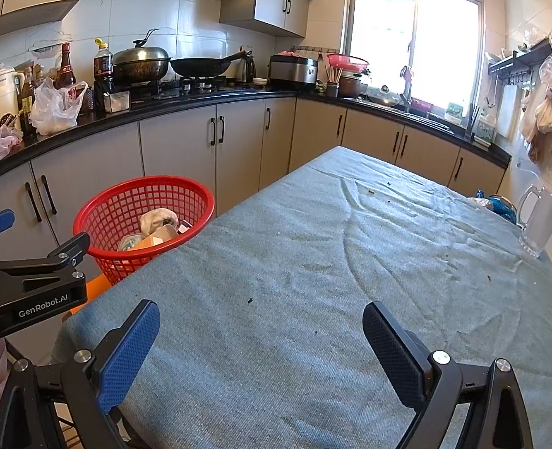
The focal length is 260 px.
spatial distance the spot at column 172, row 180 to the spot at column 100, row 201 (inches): 5
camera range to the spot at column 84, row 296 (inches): 5
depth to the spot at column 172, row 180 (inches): 16
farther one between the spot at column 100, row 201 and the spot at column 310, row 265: spot at column 100, row 201
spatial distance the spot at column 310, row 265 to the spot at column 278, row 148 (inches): 57
